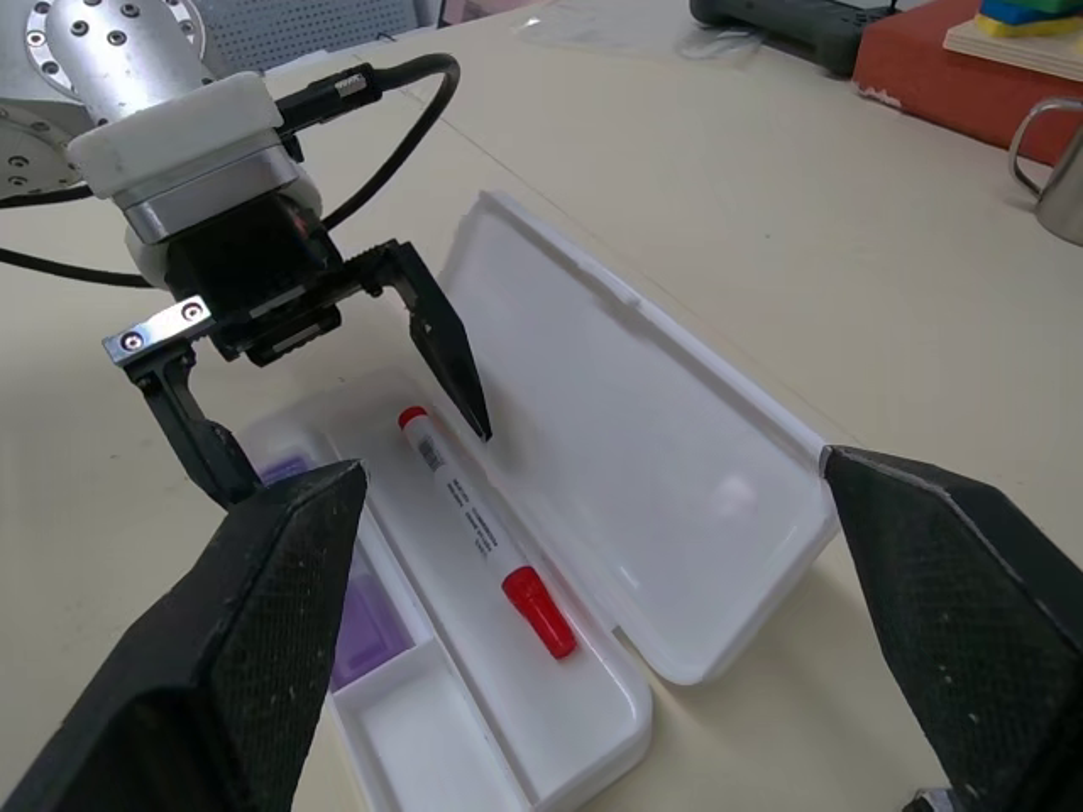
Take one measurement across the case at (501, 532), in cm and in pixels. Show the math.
Physical size ≈ 16.5 cm
Edges: (333, 712), (687, 334)
Size in pixels = √((687 - 333)² + (712 - 334)²) = 518 px
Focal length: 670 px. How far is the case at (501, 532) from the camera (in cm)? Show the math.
Distance = focal length × physical size / size in pixels = 670 × 16.5 / 518 = 21.3 cm
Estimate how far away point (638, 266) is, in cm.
39.0
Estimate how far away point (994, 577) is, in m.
0.064
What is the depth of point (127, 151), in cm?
15.3
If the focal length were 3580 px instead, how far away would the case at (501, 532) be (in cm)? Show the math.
Distance = focal length × physical size / size in pixels = 3580 × 16.5 / 518 = 114.0 cm
